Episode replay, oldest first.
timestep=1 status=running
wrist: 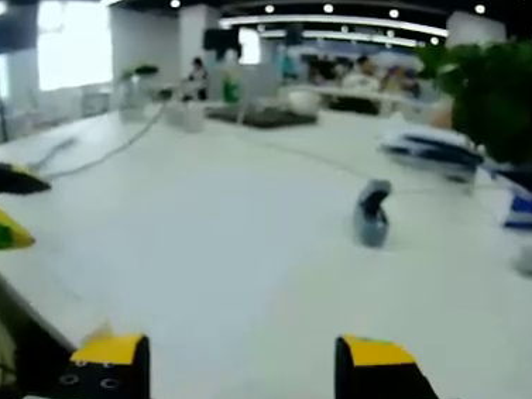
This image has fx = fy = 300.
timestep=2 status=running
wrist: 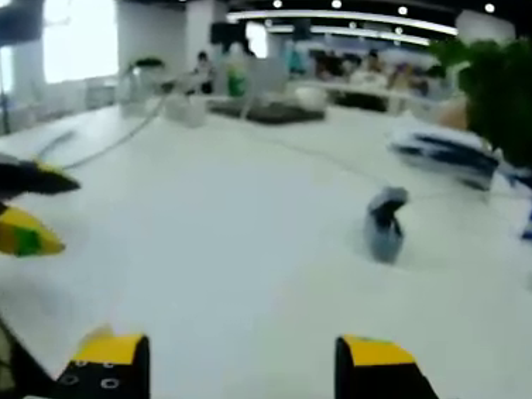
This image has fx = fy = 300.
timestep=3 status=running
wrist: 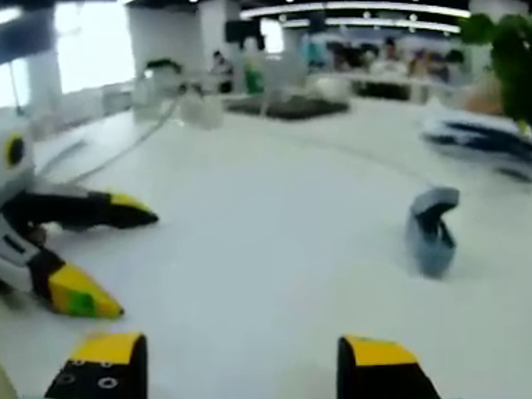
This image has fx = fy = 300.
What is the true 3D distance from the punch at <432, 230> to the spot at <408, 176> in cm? 17.0 centimeters
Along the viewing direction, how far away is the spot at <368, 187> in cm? 32.2 centimeters
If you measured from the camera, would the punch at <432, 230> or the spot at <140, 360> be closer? the spot at <140, 360>
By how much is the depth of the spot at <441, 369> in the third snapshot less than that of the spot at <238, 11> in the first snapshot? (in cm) 528.2 centimeters
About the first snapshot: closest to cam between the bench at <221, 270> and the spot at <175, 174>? the bench at <221, 270>
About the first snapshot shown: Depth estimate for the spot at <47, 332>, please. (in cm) 16.1 centimeters
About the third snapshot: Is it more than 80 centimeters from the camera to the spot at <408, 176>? no
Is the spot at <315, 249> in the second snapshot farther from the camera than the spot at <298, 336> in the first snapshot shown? yes
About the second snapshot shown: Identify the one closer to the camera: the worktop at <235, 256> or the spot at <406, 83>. the worktop at <235, 256>
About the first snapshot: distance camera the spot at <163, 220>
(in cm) 30.1 centimeters
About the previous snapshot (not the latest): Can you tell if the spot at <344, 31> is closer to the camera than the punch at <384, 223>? no
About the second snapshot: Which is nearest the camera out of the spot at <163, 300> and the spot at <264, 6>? the spot at <163, 300>
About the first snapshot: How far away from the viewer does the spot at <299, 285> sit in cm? 21.9 centimeters
